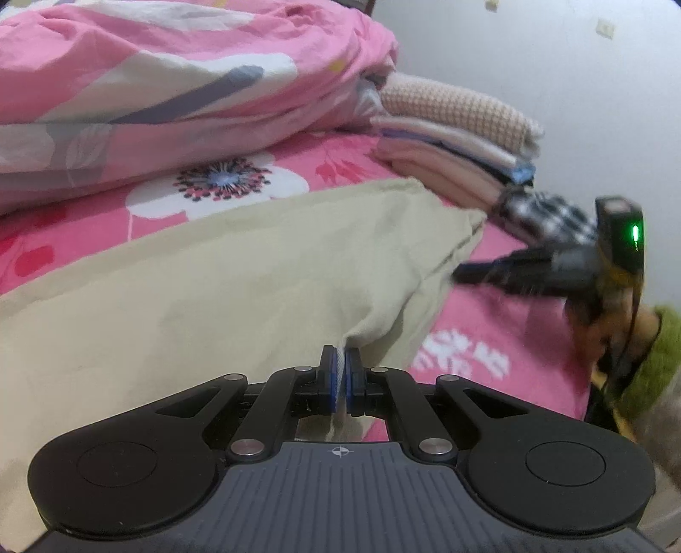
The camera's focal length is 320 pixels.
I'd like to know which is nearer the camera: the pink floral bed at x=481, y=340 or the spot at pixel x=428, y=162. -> pink floral bed at x=481, y=340
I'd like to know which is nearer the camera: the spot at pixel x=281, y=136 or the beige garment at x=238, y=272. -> beige garment at x=238, y=272
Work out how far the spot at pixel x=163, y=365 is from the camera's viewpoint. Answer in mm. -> 158
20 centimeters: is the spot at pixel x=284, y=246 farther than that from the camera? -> yes
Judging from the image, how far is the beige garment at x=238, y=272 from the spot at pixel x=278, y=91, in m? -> 0.308
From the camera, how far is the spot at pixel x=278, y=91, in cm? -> 39.5
